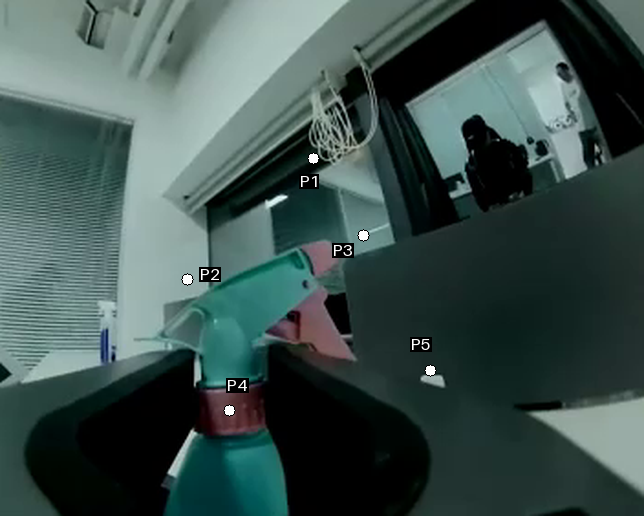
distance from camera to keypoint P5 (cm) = 39.4
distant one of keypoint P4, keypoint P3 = keypoint P3
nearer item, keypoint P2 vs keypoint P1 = keypoint P1
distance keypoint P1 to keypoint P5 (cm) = 120.1
